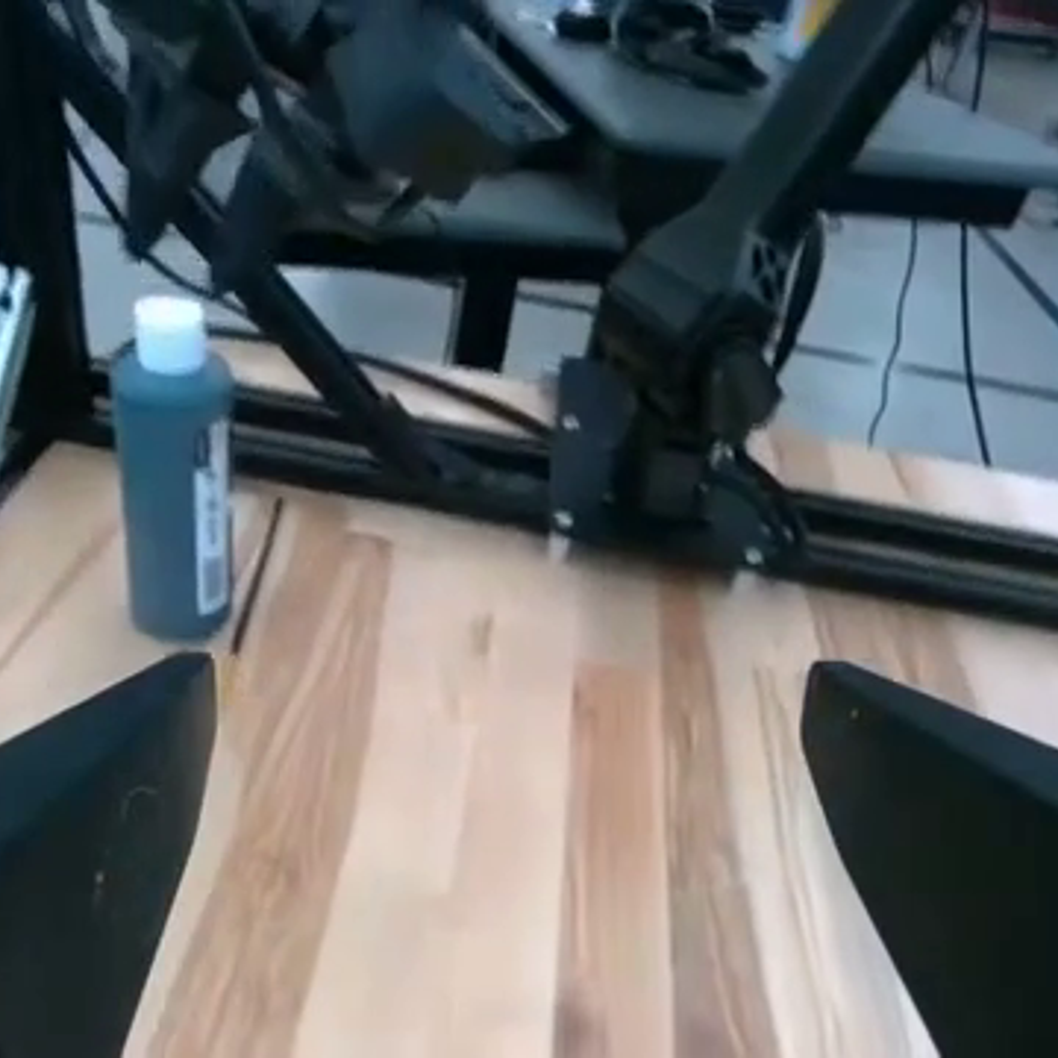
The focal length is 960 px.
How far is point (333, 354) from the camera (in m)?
0.521
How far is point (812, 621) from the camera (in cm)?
53.3
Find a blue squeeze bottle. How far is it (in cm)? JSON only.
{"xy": [171, 380], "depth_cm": 38.4}
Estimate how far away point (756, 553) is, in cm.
53.5
